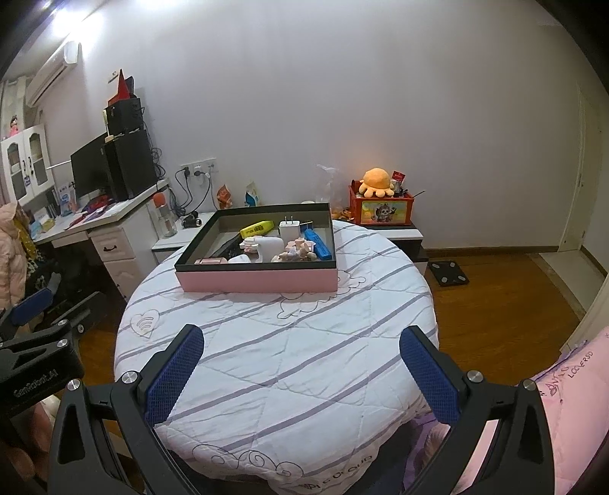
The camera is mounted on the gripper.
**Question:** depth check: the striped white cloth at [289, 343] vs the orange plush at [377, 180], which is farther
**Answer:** orange plush

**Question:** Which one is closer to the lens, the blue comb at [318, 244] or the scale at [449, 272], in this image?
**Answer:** blue comb

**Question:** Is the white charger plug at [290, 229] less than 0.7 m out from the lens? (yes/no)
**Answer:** Yes

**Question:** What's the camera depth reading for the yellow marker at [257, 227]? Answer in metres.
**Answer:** 0.518

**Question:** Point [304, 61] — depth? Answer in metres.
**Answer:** 0.908

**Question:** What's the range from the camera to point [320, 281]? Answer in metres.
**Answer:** 0.369

